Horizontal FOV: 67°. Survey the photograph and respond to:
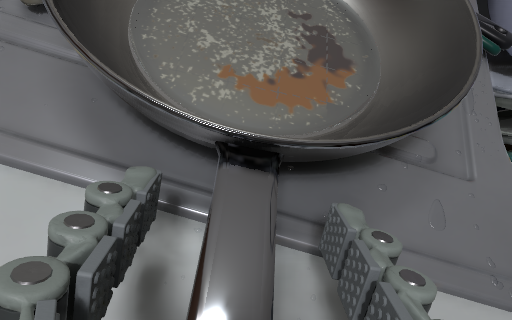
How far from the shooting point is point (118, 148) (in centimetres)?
22.0

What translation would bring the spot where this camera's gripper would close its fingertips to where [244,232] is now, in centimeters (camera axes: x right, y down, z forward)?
(0.0, 0.1, -0.5)

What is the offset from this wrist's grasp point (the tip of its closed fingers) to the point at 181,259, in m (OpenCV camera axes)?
(-0.033, 0.024, 0.046)

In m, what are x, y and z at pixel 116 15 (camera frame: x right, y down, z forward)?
(-0.095, -0.099, 0.265)

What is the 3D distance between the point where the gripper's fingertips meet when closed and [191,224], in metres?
0.064

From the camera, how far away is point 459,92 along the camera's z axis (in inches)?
8.18

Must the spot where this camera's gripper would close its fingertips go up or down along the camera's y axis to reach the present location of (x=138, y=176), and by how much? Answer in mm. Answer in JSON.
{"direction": "up", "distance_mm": 20}

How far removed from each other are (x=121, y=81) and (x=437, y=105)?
17.1cm

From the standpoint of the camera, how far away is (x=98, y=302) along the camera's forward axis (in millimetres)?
97

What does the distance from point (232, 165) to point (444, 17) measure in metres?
0.212

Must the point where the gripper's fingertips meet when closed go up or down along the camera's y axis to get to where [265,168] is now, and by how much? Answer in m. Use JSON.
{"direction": "up", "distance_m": 0.022}

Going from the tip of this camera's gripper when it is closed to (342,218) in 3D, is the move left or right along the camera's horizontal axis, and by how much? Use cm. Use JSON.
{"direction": "right", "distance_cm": 3.8}

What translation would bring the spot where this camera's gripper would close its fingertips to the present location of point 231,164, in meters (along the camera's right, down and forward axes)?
(-0.006, -0.024, 0.016)

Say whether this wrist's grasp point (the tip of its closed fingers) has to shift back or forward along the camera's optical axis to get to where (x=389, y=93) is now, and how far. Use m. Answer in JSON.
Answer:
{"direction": "forward", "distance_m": 0.126}

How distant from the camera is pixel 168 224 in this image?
0.662 feet

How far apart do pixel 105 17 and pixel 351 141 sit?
0.607 feet

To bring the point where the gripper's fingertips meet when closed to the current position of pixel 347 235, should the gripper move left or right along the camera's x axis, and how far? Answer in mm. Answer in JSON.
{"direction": "right", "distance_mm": 38}

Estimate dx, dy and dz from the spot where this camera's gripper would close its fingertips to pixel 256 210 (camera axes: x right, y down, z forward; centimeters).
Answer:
(0.5, -0.7, 0.2)

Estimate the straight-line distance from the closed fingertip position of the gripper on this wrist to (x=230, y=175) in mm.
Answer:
23

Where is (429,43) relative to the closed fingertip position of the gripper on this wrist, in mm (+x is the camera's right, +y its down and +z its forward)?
(130, -110, 133)
